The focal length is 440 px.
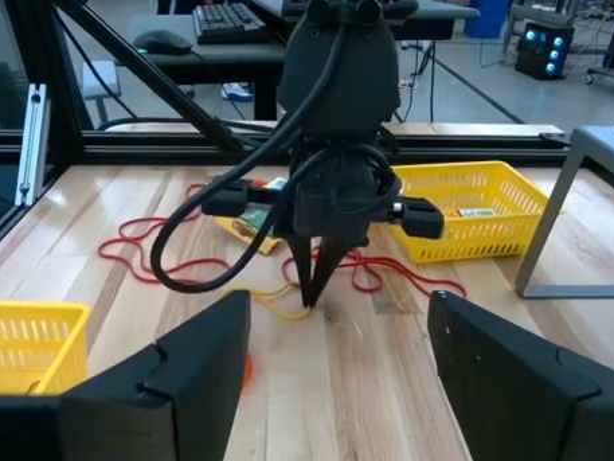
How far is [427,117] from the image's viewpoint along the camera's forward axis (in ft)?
10.663

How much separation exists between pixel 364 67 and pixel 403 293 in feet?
0.715

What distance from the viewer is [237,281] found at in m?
0.394

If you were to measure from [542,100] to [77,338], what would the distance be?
13.713ft

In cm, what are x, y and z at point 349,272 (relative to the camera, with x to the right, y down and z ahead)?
(4.0, 3.9, 41.2)

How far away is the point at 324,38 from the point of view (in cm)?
22.7

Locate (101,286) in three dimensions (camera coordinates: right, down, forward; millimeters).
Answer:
(-182, 50, 380)

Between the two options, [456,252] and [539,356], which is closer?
[539,356]

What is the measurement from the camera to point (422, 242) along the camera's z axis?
0.408m

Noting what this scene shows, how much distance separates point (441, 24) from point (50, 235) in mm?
925

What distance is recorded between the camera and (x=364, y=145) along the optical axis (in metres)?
0.270

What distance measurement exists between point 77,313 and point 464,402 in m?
0.263

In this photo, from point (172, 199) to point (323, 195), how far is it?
0.292m

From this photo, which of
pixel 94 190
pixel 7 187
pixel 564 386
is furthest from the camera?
pixel 7 187

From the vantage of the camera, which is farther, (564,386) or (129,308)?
(129,308)

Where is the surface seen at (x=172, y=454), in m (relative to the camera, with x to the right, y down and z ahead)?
(-0.019, 0.031, 0.059)

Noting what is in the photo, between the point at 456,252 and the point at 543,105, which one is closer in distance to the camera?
the point at 456,252

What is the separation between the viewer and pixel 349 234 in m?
0.286

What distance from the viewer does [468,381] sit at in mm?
86

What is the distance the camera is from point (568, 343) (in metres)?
0.346

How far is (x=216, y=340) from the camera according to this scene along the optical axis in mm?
76

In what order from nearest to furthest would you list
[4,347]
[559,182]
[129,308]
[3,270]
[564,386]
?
[564,386] → [4,347] → [559,182] → [129,308] → [3,270]

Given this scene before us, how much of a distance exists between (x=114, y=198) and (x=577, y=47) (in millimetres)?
5285
